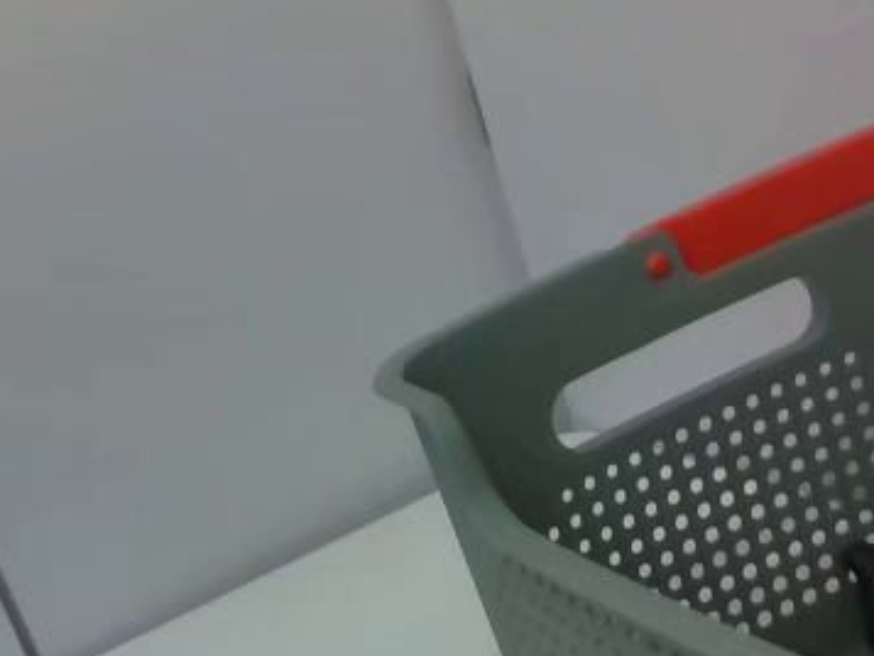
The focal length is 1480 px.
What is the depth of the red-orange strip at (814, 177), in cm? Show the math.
Physical span: about 2.4 cm
Endpoints: (806, 154), (829, 216)
Apparent span = sqrt((829 - 806)^2 + (216 - 154)^2) = 66 px
Depth = focal length * physical span / apparent span = 1480 * 2.4 / 66 = 53.8 cm
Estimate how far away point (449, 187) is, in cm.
87.3
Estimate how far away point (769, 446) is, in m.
0.56
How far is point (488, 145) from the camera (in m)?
0.87
